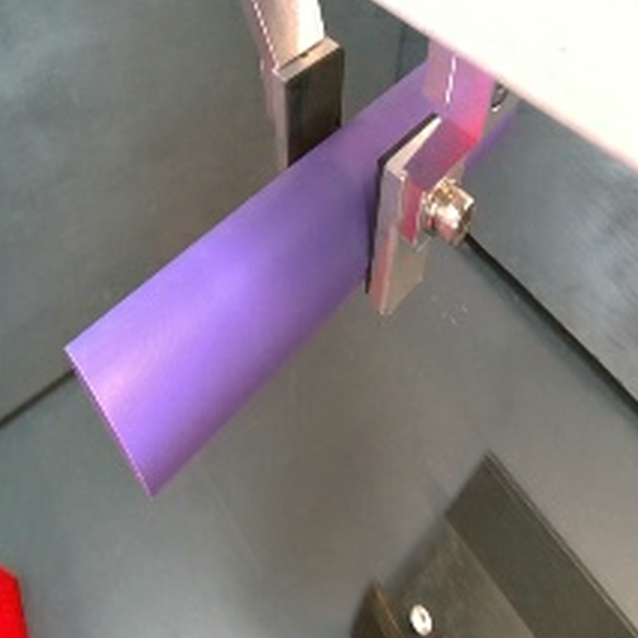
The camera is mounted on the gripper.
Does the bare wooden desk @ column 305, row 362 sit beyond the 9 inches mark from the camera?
No bare wooden desk in this image
For the log: distance between the spot at column 624, row 366 and the spot at column 570, row 414, in inches? Round it.
Approx. 2 inches
